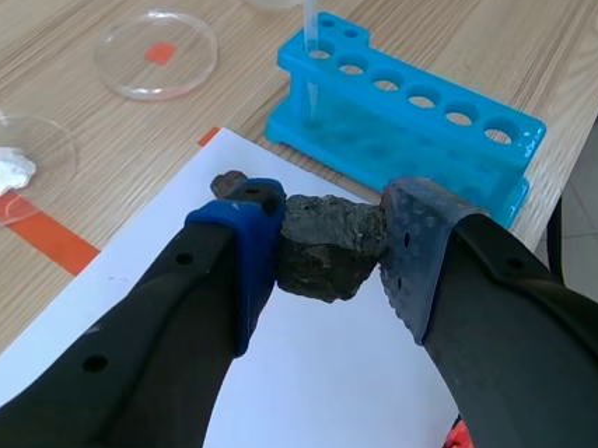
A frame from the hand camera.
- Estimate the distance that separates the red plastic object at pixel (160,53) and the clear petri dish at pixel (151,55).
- 0.6 cm
